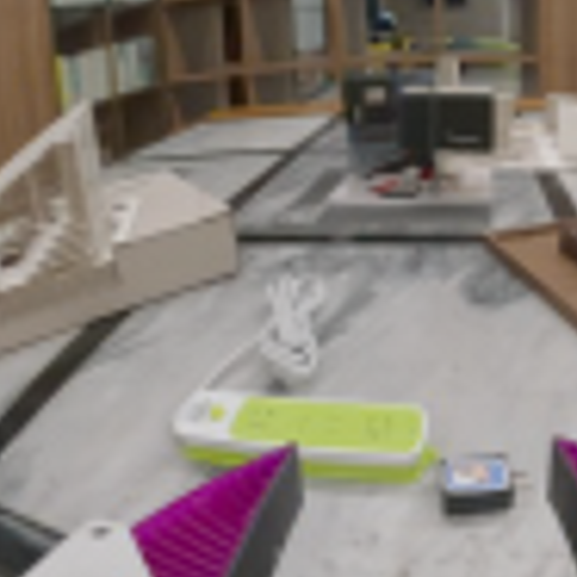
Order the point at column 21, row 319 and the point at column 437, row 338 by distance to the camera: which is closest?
the point at column 437, row 338

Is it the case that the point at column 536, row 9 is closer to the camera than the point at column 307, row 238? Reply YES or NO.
NO

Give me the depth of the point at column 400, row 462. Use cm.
approximately 36.8 centimetres

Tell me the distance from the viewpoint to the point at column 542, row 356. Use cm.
approximately 47.7 centimetres

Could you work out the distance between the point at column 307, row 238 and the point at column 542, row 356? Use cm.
approximately 42.9 centimetres

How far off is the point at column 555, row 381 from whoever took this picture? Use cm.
approximately 44.0 centimetres

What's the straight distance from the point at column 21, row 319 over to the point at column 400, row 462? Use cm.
approximately 49.2 centimetres

